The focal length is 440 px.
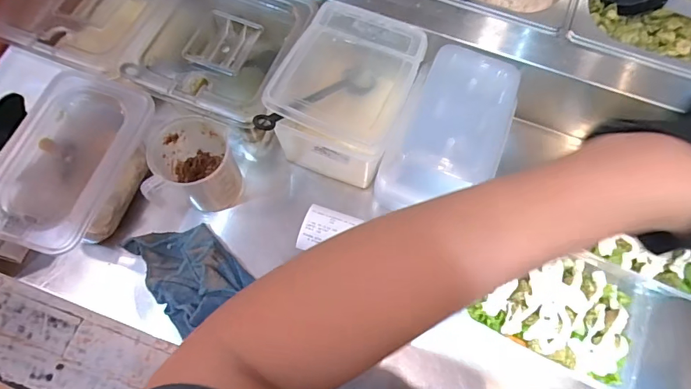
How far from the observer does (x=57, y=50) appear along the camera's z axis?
1.475 feet

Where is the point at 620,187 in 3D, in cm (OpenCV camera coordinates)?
(11.4, -0.3, 17.7)

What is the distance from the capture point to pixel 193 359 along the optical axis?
7.89 inches

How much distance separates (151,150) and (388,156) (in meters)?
0.24

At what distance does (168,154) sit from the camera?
0.46 m

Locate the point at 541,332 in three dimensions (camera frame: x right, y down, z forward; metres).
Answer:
(0.186, 0.131, 0.409)

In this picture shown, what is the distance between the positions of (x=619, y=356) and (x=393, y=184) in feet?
0.86

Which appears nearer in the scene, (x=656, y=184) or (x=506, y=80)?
(x=656, y=184)

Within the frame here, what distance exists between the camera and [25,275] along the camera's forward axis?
468 mm

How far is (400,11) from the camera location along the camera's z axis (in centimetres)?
46.5

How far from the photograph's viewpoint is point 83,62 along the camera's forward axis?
17.92 inches

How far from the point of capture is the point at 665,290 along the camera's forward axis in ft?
1.41

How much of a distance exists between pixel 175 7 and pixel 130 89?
0.12m

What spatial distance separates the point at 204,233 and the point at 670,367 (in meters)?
0.50

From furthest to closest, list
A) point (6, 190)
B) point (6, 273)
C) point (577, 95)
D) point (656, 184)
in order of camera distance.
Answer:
point (577, 95) → point (6, 273) → point (6, 190) → point (656, 184)

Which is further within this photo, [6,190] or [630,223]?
[6,190]

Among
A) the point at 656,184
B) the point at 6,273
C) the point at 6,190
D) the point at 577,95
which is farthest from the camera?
the point at 577,95

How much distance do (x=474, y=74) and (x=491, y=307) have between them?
0.23 metres

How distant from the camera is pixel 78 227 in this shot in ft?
1.29

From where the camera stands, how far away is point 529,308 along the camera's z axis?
0.41 meters

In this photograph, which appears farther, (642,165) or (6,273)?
(6,273)

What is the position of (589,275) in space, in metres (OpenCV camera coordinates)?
(0.245, 0.081, 0.430)

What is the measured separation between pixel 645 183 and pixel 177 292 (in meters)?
0.41
